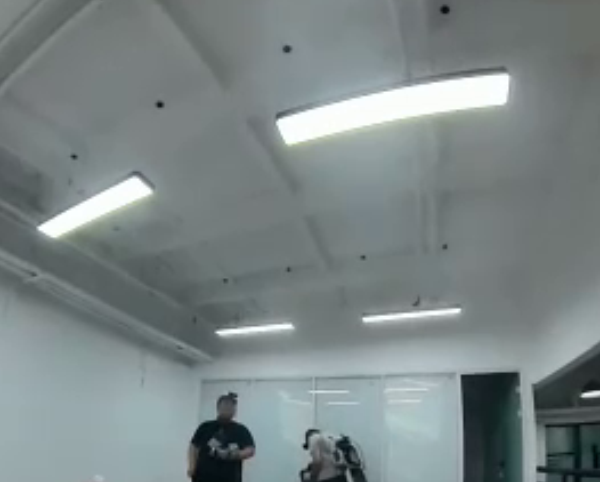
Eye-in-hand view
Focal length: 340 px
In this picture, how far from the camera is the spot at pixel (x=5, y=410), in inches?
93.1 inches

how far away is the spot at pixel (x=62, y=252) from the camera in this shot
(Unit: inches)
136.1 inches

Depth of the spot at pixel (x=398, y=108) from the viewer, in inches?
70.4 inches

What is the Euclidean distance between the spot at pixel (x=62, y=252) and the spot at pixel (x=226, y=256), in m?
2.100 metres

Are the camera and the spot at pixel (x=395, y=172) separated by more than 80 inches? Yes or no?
yes

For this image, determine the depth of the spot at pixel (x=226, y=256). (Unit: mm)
4594 millimetres

